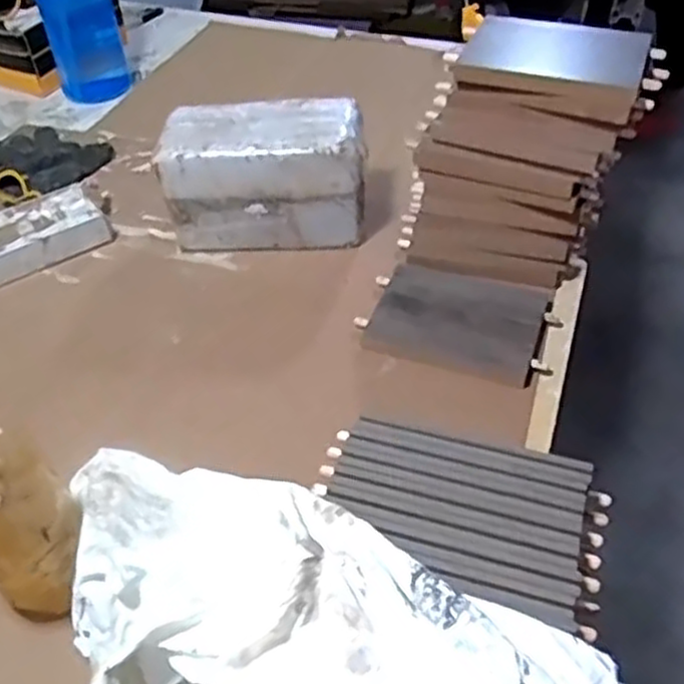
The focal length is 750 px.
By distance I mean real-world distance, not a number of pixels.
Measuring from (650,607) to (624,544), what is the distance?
0.126m

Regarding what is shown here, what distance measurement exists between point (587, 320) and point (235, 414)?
145.9 cm

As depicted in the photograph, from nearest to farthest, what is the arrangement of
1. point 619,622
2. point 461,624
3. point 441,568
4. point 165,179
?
point 461,624 → point 441,568 → point 165,179 → point 619,622

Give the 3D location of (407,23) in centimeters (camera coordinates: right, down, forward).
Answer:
(18.0, -87.2, 205.6)

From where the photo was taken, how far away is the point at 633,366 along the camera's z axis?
1871mm

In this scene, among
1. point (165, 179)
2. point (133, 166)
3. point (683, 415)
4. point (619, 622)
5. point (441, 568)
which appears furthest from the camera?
point (683, 415)

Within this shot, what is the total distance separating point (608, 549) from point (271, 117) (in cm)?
112.4

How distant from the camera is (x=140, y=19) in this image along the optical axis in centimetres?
138.9

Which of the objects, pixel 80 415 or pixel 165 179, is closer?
pixel 80 415

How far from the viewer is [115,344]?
28.80 inches

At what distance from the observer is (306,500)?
453mm

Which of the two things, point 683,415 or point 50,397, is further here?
point 683,415

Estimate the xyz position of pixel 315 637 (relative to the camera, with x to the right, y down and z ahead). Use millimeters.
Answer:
(-14, 152, 388)

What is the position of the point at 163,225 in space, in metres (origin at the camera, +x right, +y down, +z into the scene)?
(-0.206, -0.135, 0.873)

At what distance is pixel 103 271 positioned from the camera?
81.7 cm

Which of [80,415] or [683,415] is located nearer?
[80,415]

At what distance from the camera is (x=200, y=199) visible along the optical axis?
2.592ft

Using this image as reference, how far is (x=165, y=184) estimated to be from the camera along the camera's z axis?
77.5 cm

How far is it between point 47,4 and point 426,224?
676 mm

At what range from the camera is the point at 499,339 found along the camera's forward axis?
711 mm

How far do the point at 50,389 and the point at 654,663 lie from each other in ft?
3.961

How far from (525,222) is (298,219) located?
0.235 m

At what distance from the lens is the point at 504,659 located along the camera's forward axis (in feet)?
1.221
